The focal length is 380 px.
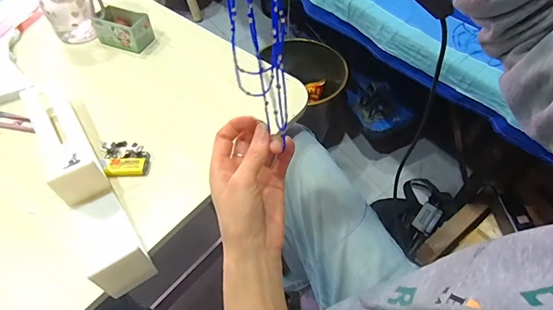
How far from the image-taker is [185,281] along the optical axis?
31.10 inches

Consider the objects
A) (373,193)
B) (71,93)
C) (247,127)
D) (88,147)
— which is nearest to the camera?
(247,127)

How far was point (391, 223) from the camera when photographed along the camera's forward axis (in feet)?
3.216

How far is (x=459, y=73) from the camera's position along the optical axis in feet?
2.179

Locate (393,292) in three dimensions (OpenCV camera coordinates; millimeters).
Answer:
(135, 158, 428)

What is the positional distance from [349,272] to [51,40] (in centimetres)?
60.5

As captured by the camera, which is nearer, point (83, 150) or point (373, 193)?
point (83, 150)

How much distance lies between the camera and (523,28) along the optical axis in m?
0.304

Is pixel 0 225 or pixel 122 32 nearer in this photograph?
pixel 0 225

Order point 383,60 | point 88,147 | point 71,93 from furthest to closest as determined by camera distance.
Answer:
point 383,60 → point 71,93 → point 88,147

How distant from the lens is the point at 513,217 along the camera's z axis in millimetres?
789

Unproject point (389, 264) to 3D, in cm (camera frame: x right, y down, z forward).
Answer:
(16.8, 16.3, 55.2)

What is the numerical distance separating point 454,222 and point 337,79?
19.29 inches

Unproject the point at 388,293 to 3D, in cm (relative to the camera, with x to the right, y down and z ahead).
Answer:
(13.0, 16.0, 43.1)

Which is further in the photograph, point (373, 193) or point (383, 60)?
point (373, 193)

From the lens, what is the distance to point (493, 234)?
810 millimetres

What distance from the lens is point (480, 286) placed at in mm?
292

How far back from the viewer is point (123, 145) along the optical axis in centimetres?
51.7

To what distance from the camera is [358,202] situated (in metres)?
0.570

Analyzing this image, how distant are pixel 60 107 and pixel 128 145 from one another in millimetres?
104

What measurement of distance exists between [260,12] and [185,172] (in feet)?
3.166

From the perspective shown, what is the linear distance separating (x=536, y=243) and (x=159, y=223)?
14.74 inches

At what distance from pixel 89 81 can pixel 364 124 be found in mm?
650
